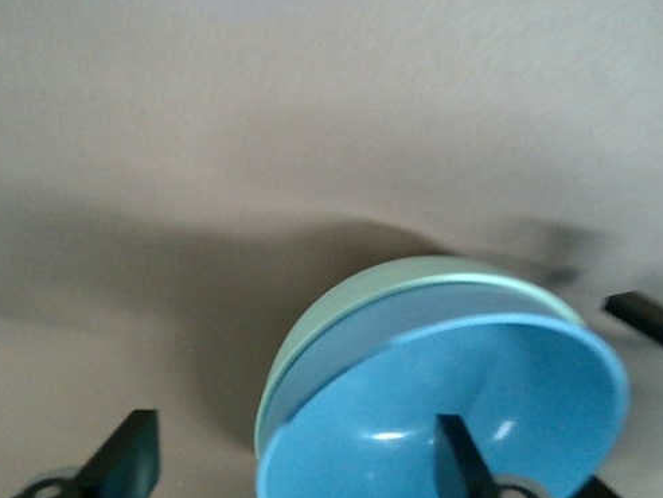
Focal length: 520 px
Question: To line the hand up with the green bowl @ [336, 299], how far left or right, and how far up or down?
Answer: Needs 0.5 inches right and 1.7 inches up to point at the green bowl @ [336, 299].

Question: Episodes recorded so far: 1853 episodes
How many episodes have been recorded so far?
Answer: 1853 episodes

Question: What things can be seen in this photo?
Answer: Bowls and black gripper parts

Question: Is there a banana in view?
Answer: No

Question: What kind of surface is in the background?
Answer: It is a plain, pale surface with soft shadows across it.

